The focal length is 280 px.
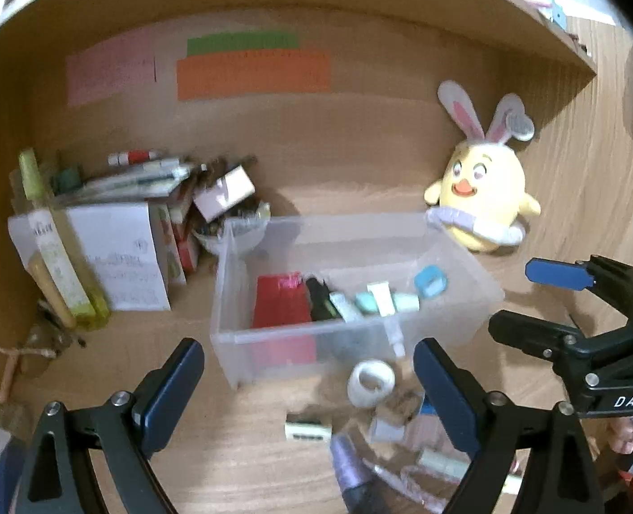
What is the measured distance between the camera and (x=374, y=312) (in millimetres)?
284

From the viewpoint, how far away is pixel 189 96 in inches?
11.48

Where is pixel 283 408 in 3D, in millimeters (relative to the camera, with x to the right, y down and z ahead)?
(-26, 125, 203)

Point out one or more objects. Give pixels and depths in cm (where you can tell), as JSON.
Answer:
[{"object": "yellow-green bottle", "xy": [54, 249]}, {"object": "purple bottle", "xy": [356, 481], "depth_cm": 13.8}, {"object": "red pouch", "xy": [280, 300], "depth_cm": 28.2}, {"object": "yellow bunny-eared plush", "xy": [482, 199], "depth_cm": 33.7}, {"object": "clear plastic bin", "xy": [466, 262]}, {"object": "white tape roll", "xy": [370, 383], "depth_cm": 21.7}]

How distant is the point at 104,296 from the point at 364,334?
30.0 cm

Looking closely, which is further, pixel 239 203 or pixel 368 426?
pixel 239 203

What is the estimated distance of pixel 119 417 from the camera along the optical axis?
5.4 cm

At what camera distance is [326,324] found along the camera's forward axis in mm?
187

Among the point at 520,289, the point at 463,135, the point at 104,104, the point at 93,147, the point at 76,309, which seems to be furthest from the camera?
the point at 463,135

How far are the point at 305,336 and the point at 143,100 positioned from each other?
0.36 metres

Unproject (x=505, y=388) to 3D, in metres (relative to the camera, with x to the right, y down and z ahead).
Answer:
(0.193, 0.131, 0.208)

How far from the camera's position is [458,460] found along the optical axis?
0.15 m

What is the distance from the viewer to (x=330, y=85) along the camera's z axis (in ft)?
1.08

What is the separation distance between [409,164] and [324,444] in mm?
420

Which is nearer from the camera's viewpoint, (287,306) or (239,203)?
(287,306)

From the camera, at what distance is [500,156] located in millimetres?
322

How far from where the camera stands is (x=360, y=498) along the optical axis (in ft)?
0.41

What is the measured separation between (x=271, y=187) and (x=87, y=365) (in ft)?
1.13
